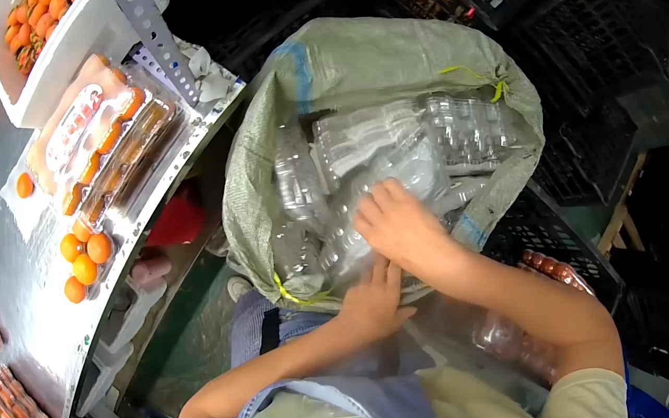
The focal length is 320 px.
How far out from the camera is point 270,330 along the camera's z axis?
1.672 feet

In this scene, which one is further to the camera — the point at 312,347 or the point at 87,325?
the point at 87,325

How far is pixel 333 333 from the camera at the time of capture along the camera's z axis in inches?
14.26

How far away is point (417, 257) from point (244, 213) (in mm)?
217

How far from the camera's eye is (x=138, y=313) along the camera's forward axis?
86.2cm

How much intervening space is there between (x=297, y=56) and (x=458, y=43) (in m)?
0.259

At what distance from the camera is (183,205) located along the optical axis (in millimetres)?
910

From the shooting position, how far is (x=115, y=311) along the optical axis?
88.0cm

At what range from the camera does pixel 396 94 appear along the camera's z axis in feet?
1.600

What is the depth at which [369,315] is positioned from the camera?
37.7 cm

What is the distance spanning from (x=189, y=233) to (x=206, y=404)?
837 mm

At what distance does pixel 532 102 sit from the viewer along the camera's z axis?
1.461 ft

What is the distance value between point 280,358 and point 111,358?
87.0 centimetres

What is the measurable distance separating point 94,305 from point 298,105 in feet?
1.600

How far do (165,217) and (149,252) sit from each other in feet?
0.603

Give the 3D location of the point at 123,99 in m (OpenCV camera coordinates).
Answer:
(-0.280, -0.146, 0.340)

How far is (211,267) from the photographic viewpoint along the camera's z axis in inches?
53.09

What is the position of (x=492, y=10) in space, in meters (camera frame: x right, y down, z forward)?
(0.376, -0.500, 0.618)

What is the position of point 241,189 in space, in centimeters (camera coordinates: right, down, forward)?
(-11.5, -2.4, 38.5)
